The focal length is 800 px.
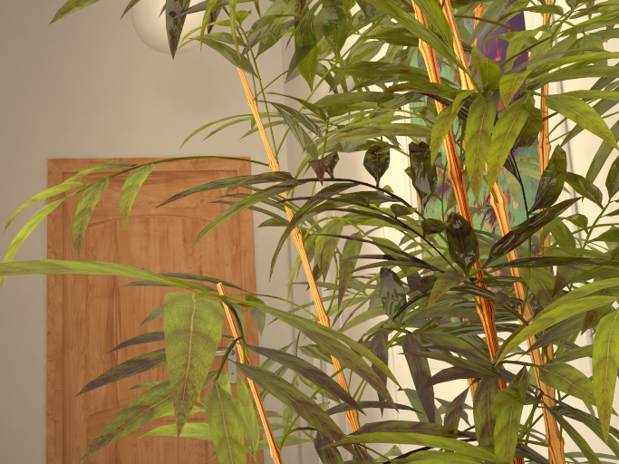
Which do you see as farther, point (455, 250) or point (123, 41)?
point (123, 41)

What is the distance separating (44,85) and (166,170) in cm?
69

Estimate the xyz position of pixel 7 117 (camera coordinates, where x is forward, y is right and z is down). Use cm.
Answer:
(373, -139, -53)

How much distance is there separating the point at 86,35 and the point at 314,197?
12.0 ft

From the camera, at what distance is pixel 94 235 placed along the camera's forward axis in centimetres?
373

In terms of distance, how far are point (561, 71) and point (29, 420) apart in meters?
3.47

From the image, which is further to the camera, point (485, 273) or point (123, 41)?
point (123, 41)

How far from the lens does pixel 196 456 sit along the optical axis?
3.67 metres

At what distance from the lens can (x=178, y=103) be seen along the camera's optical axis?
3880 mm

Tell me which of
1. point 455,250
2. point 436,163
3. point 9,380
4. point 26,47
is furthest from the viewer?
point 26,47

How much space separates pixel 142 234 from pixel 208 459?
1067 mm

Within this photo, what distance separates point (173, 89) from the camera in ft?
12.7

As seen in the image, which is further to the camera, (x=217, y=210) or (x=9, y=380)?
(x=217, y=210)

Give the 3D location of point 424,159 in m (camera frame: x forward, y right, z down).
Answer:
(0.55, 0.08, -0.05)

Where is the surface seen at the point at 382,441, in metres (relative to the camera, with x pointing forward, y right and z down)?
(0.41, 0.04, 0.10)

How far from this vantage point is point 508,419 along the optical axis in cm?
45

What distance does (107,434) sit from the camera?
0.43 metres

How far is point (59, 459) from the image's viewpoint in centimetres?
353

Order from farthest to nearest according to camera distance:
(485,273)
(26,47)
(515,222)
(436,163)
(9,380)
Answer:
(26,47) > (9,380) > (515,222) > (436,163) > (485,273)

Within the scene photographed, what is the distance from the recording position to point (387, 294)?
0.61 metres

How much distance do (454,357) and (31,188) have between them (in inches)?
137

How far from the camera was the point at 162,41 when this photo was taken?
2.71m

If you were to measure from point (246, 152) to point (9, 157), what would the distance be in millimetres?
1080
